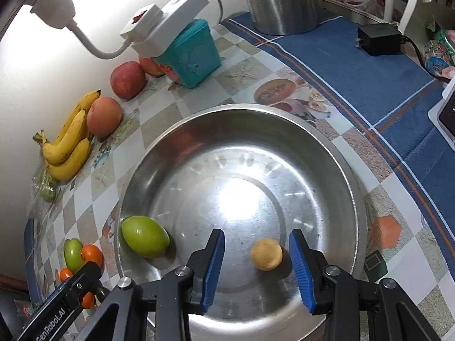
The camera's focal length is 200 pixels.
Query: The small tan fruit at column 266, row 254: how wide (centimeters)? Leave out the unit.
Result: 2.6
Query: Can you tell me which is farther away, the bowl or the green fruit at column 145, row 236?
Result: green fruit
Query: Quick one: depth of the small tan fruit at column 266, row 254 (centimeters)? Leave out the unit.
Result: 14.3
